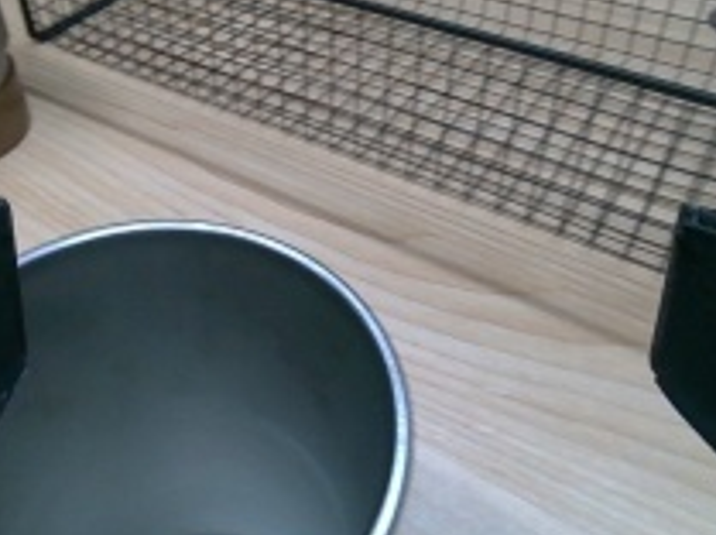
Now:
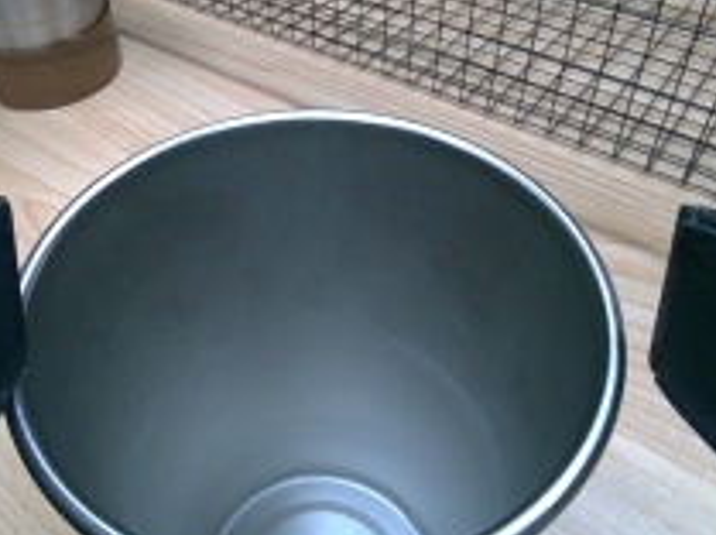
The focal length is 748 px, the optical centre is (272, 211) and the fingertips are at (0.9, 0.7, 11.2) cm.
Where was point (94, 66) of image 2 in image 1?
[1, 130]
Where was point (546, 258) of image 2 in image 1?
[368, 359]
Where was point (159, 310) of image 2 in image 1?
[28, 408]
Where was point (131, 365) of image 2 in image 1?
out of view
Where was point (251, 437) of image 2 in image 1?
[131, 515]
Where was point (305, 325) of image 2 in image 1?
[174, 412]
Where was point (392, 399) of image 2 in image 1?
[260, 477]
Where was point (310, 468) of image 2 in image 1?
out of view
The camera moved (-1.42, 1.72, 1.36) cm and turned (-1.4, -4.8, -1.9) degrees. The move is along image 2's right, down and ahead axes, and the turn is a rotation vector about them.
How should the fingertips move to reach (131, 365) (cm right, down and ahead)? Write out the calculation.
Match in image 1: out of view, so can't triangulate
Depth by eye ≈ 13.6 cm
Right of the camera = (x - centre x) · depth / focal length = (131 - 272) · 13.6 / 748 = -2.6 cm
Down from the camera = (y - centre y) · depth / focal length = (365 - 211) · 13.6 / 748 = 2.8 cm
From the fingertips = (right, down, depth) - fingertips = (-2.6, 2.8, 13.6) - (0.9, 0.7, 11.2) = (-3.5, 2.1, 2.4) cm
Between the fingers? no
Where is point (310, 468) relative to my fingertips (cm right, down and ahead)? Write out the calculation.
Match in image 1: out of view, so can't triangulate
Depth by eye ≈ 17.7 cm
Right of the camera = (x - centre x) · depth / focal length = (310 - 272) · 17.7 / 748 = 0.9 cm
Down from the camera = (y - centre y) · depth / focal length = (468 - 211) · 17.7 / 748 = 6.1 cm
From the fingertips = (right, down, depth) - fingertips = (0.9, 6.1, 17.7) - (0.9, 0.7, 11.2) = (0.0, 5.4, 6.5) cm
Between the fingers? no
